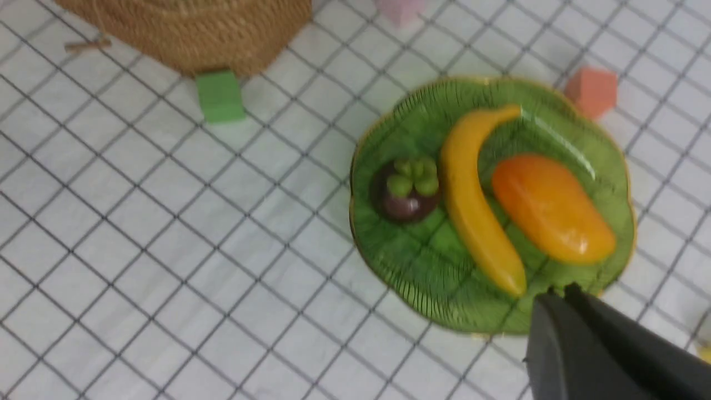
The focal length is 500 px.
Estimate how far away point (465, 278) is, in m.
0.46
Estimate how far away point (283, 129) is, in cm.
50.8
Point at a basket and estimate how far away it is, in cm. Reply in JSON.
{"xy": [203, 35], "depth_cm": 41.1}
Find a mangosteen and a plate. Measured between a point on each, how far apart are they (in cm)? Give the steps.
Mangosteen: at (406, 181), depth: about 42.0 cm
Plate: at (415, 256), depth: about 45.8 cm
Difference in the image plane: about 6.7 cm
Depth difference = 45.8 - 42.0 = 3.8 cm
Distance = sqrt(difference in the image plane^2 + depth difference^2) = sqrt(6.7^2 + 3.8^2) = 7.7 cm
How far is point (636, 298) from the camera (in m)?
0.46
